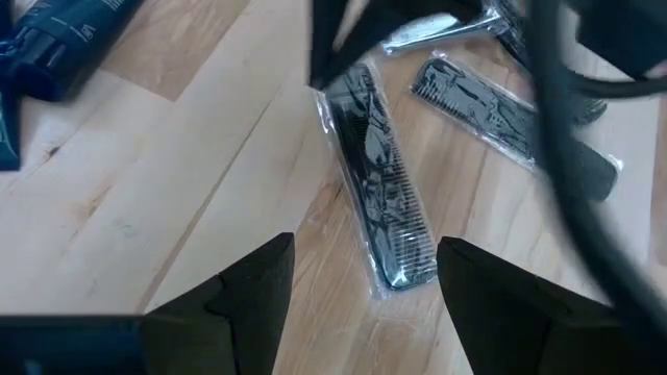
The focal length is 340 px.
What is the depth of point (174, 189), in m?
0.160
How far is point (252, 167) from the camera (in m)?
0.169
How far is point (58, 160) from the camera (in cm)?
15.8
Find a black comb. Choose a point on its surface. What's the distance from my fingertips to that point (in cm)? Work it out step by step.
Where the fingertips would meet: at (366, 246), depth ≈ 10.9 cm
Black comb: at (397, 232), depth ≈ 16.7 cm
Forward = object depth − fingertip depth = 16.7 − 10.9 = 5.8 cm
Right of the fingertips ≈ 2.1 cm
Down from the fingertips ≈ 0.3 cm
Distance = √(forward² + right² + down²) = √(5.8² + 2.1² + 0.3²) = 6.2 cm
